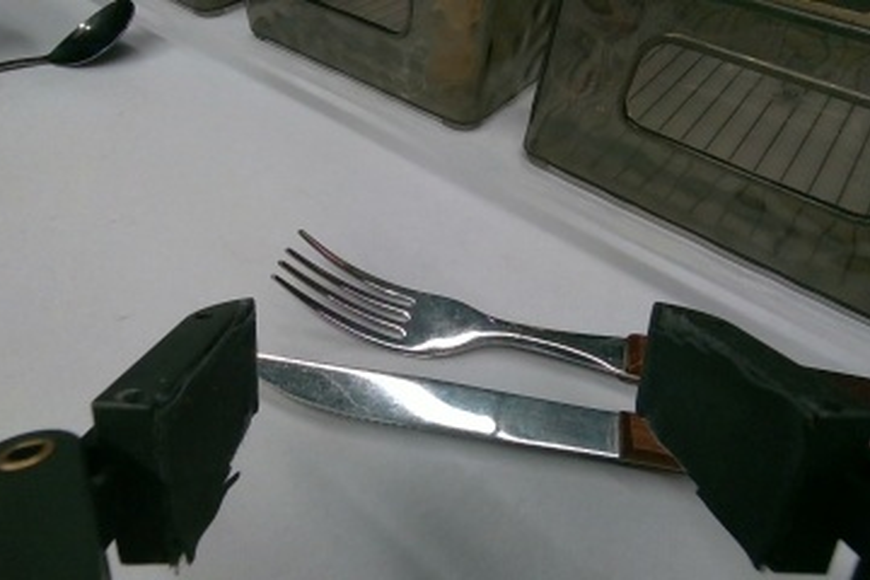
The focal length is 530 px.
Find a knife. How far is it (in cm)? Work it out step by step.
Location: (395, 399)
Opposite edges: (467, 435), (475, 387)
Size in the image = sqrt((475 - 467)^2 + (435 - 387)^2) = 49 px
Physical size: about 1.4 cm
Distance = focal length * physical size / size in the image = 530 * 1.4 / 49 = 15.1 cm
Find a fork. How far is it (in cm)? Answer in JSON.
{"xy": [412, 320], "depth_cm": 16.4}
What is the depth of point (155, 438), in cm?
6.2
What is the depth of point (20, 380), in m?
0.150
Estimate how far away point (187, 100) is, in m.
0.245
